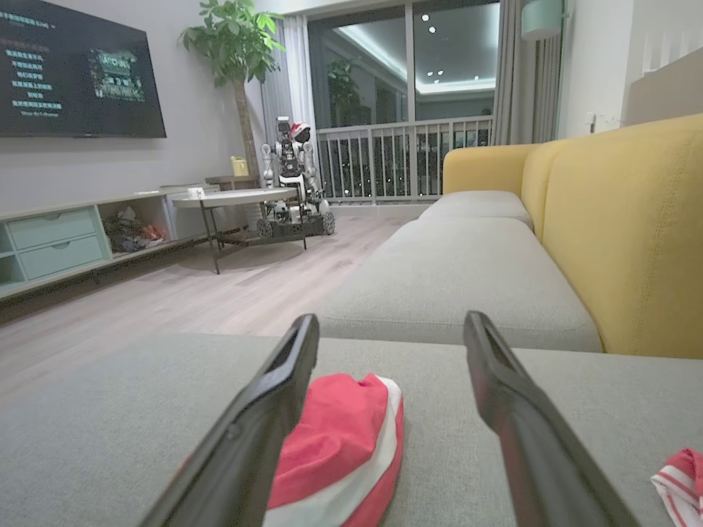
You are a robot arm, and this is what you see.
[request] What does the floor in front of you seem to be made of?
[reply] Light wood or wood-look planks
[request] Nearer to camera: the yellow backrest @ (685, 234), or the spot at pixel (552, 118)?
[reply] yellow backrest @ (685, 234)
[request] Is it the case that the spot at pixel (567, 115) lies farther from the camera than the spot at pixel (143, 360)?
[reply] Yes.
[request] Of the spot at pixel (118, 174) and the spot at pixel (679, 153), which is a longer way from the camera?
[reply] spot at pixel (118, 174)
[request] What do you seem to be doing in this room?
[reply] Picking up cloth items from the sofa
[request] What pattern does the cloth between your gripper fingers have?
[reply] It is red with a broad white stripe.
